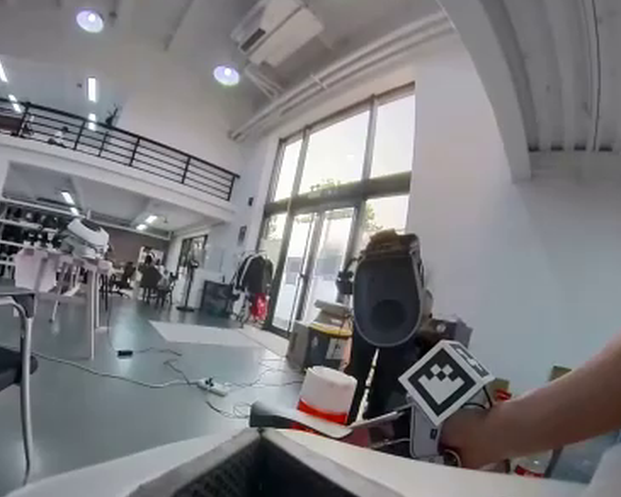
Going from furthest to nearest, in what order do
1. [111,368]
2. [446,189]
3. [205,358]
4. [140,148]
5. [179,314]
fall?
1. [140,148]
2. [179,314]
3. [446,189]
4. [205,358]
5. [111,368]

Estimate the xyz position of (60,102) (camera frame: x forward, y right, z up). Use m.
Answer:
(3.720, -4.998, 3.505)

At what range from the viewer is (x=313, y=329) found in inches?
102.86

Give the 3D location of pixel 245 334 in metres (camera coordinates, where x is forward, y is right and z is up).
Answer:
(3.838, -1.015, -1.364)

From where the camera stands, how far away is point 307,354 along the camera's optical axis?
2.563m

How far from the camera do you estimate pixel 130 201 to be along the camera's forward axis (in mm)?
5307

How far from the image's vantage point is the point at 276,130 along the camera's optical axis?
6008mm

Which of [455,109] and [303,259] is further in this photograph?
[303,259]

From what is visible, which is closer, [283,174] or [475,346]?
[475,346]

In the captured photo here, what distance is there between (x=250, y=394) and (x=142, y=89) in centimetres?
653.0

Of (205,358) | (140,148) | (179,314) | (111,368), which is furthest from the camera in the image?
(140,148)

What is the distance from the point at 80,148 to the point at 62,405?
5730mm

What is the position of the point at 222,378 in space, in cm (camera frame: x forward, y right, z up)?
(176.6, -68.3, -102.5)

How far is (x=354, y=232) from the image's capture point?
404.3cm

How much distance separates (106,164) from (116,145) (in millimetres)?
533

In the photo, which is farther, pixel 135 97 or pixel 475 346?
pixel 135 97

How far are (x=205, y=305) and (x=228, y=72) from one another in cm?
503.2

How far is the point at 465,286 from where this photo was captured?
245.9 cm

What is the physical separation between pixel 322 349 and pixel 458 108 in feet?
10.883

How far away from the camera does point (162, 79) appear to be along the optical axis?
4.941m

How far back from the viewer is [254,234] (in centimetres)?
565.0

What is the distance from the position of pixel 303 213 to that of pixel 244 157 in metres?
2.895

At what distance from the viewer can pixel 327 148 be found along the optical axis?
510.4cm
